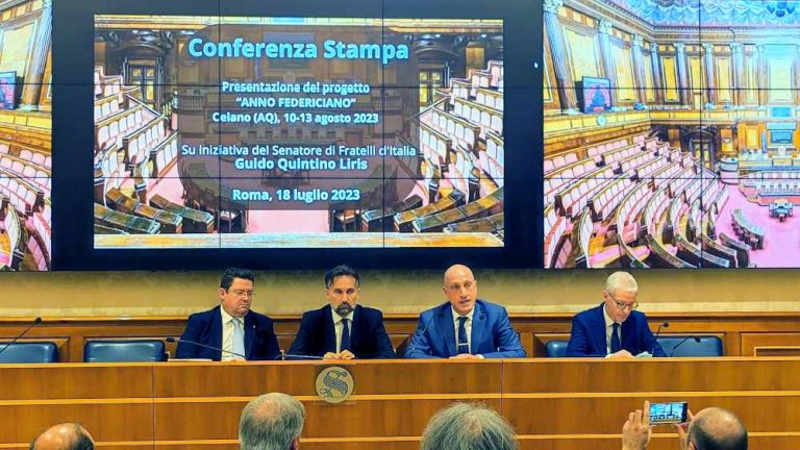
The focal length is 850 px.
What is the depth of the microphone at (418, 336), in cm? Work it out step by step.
Edge pixels: (423, 311), (426, 358)
Real span across the view ≈ 23.1 cm
Span in the image = √((426 - 423)² + (358 - 311)²) = 47 px
Depth = focal length × real span / span in the image = 850 × 23.1 / 47 = 417.8 cm
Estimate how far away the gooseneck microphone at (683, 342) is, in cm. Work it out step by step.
Edge pixels: (672, 348), (701, 338)
Real span across the view ≈ 16.0 cm
Span in the image = √((701 - 672)² + (348 - 338)²) = 31 px
Depth = focal length × real span / span in the image = 850 × 16.0 / 31 = 438.7 cm
